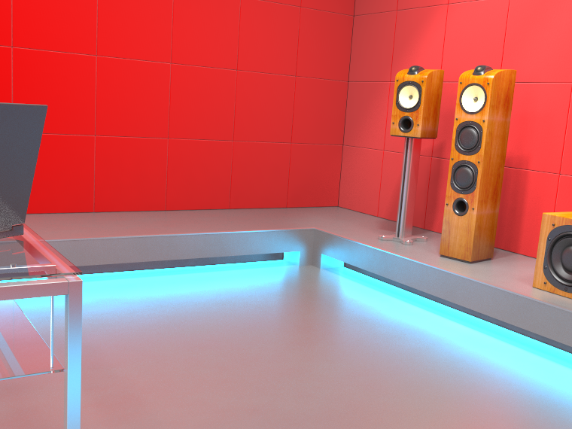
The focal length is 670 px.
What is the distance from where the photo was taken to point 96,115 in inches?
169

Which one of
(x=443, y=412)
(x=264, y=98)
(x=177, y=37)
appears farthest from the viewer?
(x=264, y=98)

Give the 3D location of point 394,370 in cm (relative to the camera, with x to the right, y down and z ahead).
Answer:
(43, 63, 266)

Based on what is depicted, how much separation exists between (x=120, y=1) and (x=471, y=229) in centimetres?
258

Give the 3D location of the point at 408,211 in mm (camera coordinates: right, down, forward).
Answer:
(752, -20, 4100)

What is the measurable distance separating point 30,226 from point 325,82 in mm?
2503

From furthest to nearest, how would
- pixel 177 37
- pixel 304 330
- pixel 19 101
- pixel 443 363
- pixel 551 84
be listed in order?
pixel 177 37, pixel 19 101, pixel 551 84, pixel 304 330, pixel 443 363

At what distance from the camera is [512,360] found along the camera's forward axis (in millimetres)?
2870

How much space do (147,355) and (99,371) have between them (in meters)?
0.23

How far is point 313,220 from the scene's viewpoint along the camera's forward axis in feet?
15.3

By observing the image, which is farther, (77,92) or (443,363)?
(77,92)

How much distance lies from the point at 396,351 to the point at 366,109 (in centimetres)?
265

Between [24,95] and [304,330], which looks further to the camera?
[24,95]

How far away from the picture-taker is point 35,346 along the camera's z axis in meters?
1.38

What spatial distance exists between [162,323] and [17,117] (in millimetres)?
1873

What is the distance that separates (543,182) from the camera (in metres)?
3.82

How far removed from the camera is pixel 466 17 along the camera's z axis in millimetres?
4274

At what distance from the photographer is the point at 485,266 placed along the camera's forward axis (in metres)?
3.57

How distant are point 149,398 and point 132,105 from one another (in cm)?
259

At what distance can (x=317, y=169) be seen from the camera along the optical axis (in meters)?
5.29

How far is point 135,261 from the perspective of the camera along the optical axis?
12.3 ft

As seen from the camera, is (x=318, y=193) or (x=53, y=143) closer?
(x=53, y=143)

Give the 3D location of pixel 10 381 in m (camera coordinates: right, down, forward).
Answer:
(-0.96, 0.58, 2.33)
